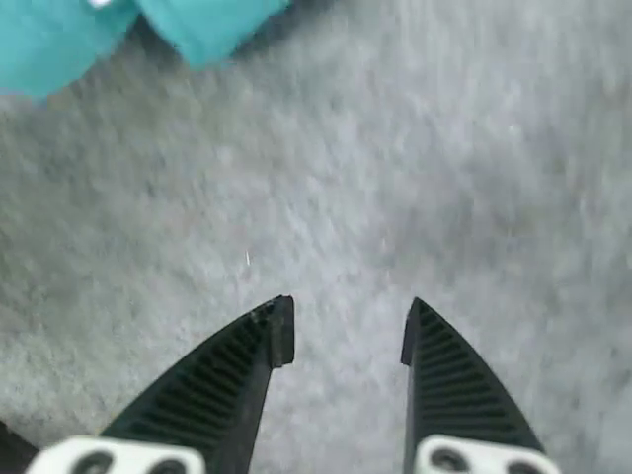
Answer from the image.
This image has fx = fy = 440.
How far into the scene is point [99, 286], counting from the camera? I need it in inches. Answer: 7.3 inches
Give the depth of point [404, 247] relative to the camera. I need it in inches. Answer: 6.9 inches
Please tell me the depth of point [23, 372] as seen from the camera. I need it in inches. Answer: 8.1 inches
